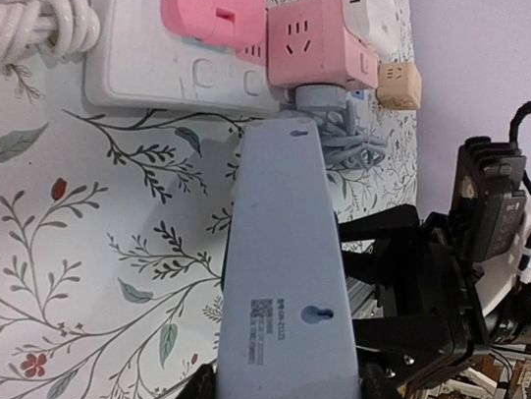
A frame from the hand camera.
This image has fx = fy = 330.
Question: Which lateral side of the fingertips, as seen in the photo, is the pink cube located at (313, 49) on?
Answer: Right.

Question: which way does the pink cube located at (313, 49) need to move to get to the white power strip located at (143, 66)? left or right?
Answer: Left.

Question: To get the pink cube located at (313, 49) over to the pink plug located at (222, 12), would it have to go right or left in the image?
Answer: Left.

